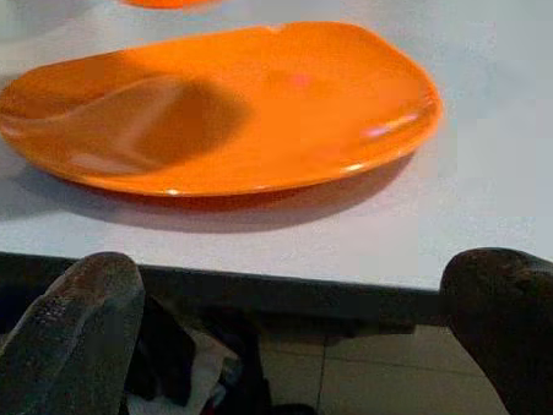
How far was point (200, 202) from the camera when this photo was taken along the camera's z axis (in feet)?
0.64

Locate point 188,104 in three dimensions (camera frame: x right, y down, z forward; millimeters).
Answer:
(-48, -56, 272)

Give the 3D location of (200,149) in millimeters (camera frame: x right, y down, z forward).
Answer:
(-35, -26, 227)

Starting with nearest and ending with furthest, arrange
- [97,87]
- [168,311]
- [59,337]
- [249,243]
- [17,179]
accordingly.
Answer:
[59,337]
[249,243]
[17,179]
[97,87]
[168,311]

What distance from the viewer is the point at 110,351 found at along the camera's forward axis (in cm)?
7.8

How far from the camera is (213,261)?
0.17 m

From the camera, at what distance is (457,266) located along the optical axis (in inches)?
3.96

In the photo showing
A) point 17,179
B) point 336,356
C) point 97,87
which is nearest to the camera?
point 17,179

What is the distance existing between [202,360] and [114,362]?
0.65m

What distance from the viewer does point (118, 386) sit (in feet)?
0.27

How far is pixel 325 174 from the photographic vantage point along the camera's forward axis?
0.19m

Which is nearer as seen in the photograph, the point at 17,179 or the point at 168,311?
the point at 17,179

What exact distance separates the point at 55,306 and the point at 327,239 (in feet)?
0.38

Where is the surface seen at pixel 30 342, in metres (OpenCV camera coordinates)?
(-0.032, 0.018, 0.063)

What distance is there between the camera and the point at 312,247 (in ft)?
0.56

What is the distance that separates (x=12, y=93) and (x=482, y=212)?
23.6 centimetres

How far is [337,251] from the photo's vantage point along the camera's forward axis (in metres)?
0.17

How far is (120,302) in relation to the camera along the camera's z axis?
0.271 ft

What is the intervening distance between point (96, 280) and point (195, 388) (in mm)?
643

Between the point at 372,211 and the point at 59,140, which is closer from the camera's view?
the point at 372,211

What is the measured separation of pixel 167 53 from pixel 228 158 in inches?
5.55

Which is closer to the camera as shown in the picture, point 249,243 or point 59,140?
point 249,243

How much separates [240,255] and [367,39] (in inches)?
8.23
